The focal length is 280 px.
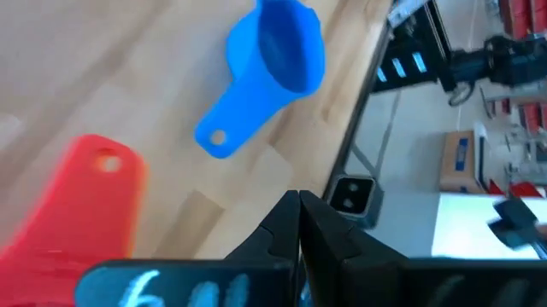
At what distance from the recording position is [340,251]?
62mm

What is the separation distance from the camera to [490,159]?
336.2cm

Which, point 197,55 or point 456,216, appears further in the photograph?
point 456,216

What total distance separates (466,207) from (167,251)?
11.273ft

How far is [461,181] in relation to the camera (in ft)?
9.88

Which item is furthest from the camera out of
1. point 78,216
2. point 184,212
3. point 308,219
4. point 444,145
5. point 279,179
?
point 444,145

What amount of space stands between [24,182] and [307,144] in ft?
0.71

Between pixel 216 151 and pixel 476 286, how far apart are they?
15.5 centimetres

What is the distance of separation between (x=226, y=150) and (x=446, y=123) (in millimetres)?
4042

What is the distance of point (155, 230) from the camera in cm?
17.8

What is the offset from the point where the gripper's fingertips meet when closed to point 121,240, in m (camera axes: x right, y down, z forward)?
(-0.076, 0.017, 0.008)

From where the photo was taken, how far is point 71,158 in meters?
0.11

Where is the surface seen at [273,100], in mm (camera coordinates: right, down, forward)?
(-2, -39, 193)

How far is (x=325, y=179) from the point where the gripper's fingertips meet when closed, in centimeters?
19.8

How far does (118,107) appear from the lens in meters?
0.17

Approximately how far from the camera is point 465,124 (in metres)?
3.72

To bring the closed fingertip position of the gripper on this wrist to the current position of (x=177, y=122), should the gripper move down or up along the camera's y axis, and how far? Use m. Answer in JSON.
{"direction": "up", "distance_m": 0.042}

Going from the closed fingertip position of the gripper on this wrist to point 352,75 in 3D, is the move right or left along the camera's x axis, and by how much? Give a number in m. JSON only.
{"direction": "right", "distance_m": 0.089}

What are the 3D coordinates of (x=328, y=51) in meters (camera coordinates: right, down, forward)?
(0.062, -0.121, 0.321)

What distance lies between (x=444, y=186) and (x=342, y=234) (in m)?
3.66

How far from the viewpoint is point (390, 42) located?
1.948 ft

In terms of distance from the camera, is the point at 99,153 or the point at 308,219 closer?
the point at 308,219

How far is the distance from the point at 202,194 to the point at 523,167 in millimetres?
4603

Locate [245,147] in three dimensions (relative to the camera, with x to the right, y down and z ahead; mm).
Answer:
(-25, -7, 231)

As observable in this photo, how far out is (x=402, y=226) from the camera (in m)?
2.54

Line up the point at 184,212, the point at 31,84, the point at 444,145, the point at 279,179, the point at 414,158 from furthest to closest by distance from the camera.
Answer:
1. the point at 444,145
2. the point at 414,158
3. the point at 279,179
4. the point at 184,212
5. the point at 31,84

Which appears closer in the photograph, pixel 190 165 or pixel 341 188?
pixel 190 165
